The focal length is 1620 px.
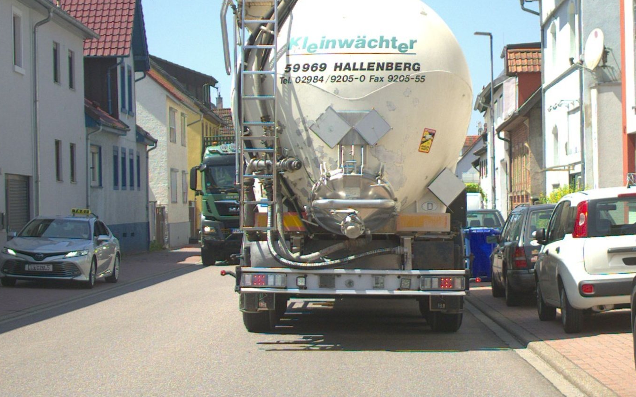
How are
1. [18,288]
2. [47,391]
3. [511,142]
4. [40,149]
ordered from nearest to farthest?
1. [47,391]
2. [18,288]
3. [40,149]
4. [511,142]

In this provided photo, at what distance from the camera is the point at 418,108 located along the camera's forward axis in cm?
1583

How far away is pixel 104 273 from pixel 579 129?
15.0m

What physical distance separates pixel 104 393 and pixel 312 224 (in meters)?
4.07

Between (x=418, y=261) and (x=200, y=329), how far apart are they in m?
4.28

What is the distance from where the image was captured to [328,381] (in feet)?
44.0

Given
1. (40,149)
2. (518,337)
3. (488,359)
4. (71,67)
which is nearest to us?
(488,359)

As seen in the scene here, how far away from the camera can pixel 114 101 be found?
56.1m

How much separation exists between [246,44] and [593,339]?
185 inches

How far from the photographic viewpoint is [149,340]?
713 inches

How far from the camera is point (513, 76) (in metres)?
62.3

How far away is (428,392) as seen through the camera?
12.6m

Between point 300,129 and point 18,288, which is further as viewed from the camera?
point 18,288

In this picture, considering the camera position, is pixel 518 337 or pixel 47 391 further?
pixel 518 337

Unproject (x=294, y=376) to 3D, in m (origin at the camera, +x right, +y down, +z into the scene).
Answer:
(-0.20, 1.51, 13.82)

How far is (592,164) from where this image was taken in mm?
39545

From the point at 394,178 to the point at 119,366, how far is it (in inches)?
126

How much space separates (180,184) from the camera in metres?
71.4

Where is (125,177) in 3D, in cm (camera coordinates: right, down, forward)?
(-646, -71, 5438)

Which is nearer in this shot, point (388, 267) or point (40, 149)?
point (388, 267)

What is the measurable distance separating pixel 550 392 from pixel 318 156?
421cm

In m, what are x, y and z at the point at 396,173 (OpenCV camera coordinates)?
(0.77, -0.24, 15.78)

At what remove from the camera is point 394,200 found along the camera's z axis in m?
15.9
